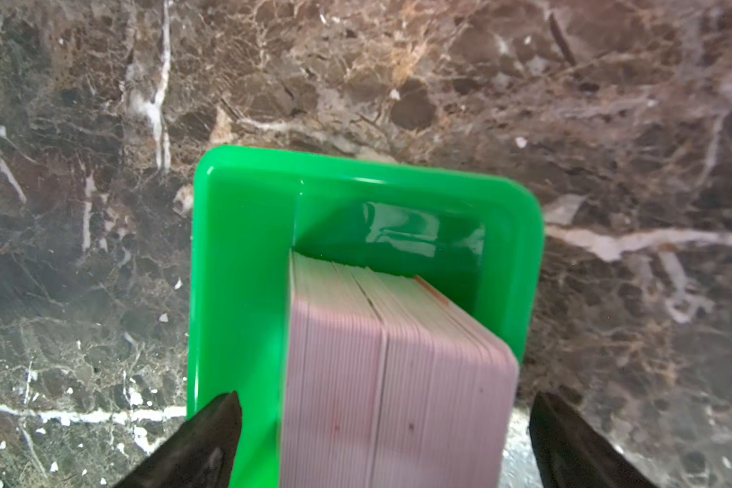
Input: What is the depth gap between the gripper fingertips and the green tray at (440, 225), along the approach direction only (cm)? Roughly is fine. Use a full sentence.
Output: Along the tool axis, the green tray at (440, 225) sits beyond the tool tip by 4cm.
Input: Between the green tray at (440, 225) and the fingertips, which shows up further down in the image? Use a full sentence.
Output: The fingertips are further down in the image.
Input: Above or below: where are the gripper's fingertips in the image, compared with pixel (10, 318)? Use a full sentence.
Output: The gripper's fingertips appear below pixel (10, 318) in the image.
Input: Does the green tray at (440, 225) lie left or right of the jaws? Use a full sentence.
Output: Relative to the end effector, the green tray at (440, 225) falls on the right.
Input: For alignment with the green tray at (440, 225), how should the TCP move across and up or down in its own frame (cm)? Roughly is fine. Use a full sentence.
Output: To center the green tray at (440, 225) on the tool axis, the gripper moves 2cm to the right and 4cm up.
